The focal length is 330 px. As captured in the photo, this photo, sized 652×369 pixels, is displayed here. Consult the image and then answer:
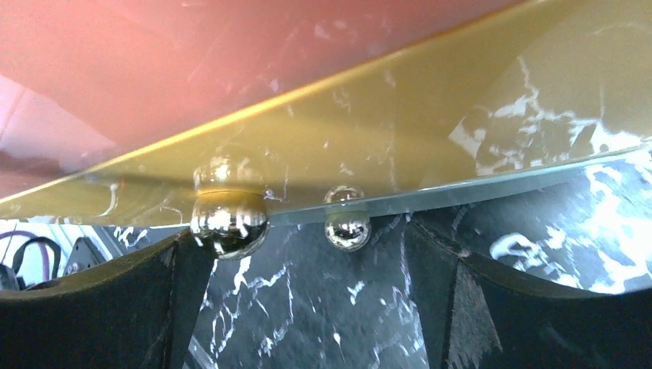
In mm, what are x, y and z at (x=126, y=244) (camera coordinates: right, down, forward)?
(-224, 64, 370)

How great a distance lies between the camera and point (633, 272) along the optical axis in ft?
0.50

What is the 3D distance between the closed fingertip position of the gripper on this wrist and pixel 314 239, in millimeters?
95

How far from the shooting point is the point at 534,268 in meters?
0.17

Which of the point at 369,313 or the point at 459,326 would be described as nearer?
the point at 459,326

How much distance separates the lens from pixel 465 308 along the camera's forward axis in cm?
8.7

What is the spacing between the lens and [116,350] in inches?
3.03

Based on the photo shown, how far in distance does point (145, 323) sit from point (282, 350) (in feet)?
0.59

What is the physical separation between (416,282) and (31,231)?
535 mm

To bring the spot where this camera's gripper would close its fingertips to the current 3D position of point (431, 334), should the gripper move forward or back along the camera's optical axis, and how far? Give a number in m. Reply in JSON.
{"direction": "back", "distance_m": 0.035}

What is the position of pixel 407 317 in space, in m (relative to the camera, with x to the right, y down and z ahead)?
(0.050, 0.079, 0.202)

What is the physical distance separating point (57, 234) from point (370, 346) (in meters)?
0.45

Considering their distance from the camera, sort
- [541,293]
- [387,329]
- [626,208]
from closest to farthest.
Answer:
[541,293], [626,208], [387,329]

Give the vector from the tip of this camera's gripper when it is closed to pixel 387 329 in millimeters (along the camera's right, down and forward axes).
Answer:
(46, 71, 59)

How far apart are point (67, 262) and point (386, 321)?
0.41 metres

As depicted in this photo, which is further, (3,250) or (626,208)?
(3,250)

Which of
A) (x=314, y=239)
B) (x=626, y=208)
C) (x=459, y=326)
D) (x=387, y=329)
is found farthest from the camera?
(x=314, y=239)

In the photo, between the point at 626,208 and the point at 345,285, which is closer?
the point at 626,208

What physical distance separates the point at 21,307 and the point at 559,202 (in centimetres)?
20.6

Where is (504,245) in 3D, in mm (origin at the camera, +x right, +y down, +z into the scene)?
(97, 31, 180)

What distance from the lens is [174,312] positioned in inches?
4.21

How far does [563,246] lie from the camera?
0.547 ft

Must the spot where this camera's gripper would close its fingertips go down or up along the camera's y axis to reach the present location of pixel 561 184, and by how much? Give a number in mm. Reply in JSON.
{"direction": "up", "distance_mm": 19}

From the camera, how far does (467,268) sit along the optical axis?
0.291 feet

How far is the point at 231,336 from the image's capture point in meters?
0.27

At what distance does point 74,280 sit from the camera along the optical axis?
3.20 inches
